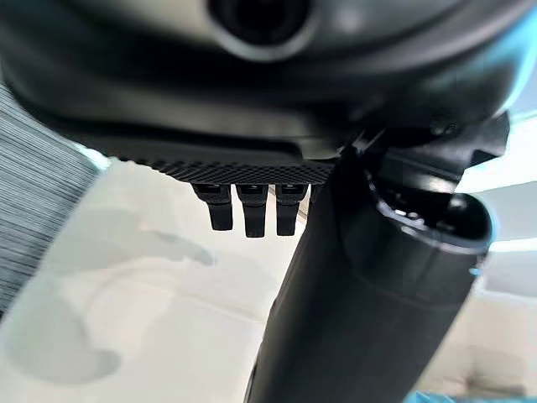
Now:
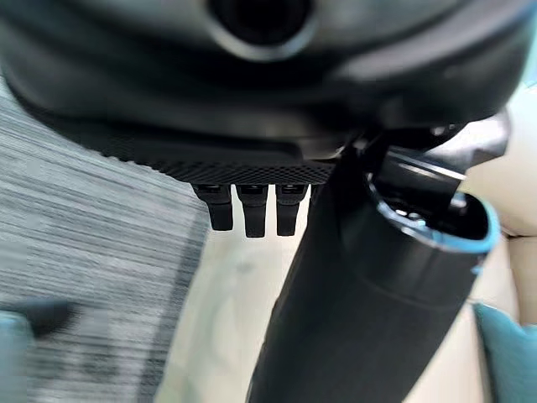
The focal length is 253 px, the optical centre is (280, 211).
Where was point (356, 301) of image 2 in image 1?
on the gripper
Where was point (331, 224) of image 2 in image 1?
on the gripper
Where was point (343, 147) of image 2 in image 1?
on the gripper
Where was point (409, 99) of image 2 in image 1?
on the gripper
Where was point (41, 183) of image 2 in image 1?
out of view
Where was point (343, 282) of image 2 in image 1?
on the gripper
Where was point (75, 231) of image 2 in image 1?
out of view
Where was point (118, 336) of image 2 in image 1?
out of view
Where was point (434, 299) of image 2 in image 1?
on the gripper
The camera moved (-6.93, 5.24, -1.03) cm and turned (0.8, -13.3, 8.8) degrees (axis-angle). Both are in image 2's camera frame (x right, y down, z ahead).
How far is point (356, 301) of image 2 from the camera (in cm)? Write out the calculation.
In image 1: it moves with the camera, so can't triangulate
Estimated depth ~ 7.2 cm
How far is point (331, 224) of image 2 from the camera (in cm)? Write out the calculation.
In image 1: it moves with the camera, so can't triangulate
Estimated depth ~ 7.3 cm
